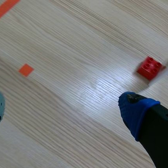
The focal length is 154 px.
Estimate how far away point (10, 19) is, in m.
0.30
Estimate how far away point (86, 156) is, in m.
0.25
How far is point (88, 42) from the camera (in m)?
0.32
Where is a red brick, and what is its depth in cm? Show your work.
Location: (150, 68)
Endpoints: (143, 76), (156, 60)
Size in pixels = √((156 - 143)² + (76 - 60)²) = 21 px
True size ≈ 3.9 cm
Distance from the camera = focal length × true size / size in pixels = 154 × 3.9 / 21 = 28.6 cm
